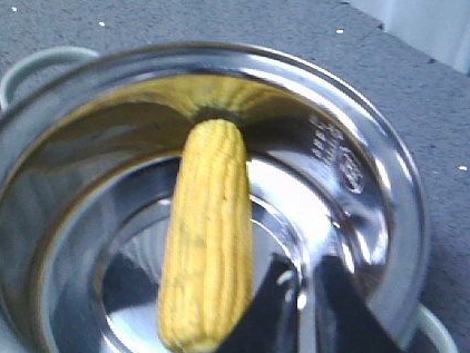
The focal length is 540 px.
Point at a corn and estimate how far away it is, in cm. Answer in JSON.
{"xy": [205, 286], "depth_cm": 28.6}
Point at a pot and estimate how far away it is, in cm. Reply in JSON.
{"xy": [59, 194], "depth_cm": 32.9}
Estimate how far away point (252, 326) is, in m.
0.08
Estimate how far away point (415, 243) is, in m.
0.28
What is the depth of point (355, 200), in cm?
33.9
